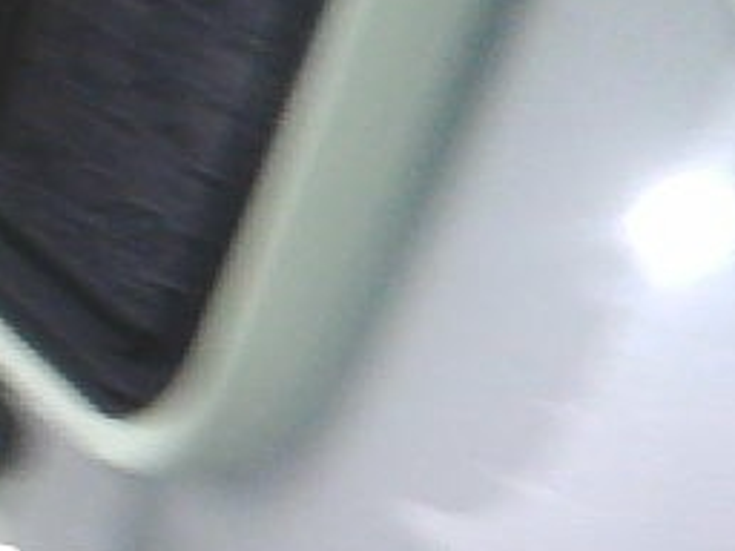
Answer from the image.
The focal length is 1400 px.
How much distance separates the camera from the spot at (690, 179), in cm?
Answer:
About 26.8 centimeters.
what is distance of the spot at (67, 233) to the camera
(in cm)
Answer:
It's roughly 31.2 centimeters from the lens.
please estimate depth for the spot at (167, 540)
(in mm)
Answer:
368 millimeters from the camera.
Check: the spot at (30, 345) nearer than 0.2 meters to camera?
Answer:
No
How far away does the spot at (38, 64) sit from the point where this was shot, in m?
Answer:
About 0.326 meters.
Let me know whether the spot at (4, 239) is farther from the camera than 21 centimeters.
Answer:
Yes
